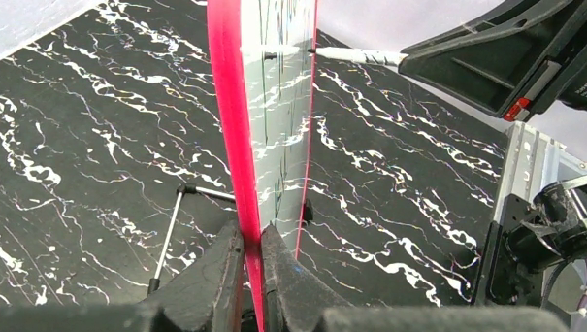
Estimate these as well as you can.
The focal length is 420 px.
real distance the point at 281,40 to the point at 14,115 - 503 millimetres
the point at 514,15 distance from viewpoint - 317 millimetres
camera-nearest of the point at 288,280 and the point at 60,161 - the point at 288,280
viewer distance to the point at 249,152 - 103 millimetres
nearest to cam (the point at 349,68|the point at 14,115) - the point at 14,115
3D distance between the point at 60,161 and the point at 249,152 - 467 millimetres
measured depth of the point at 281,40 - 139 millimetres
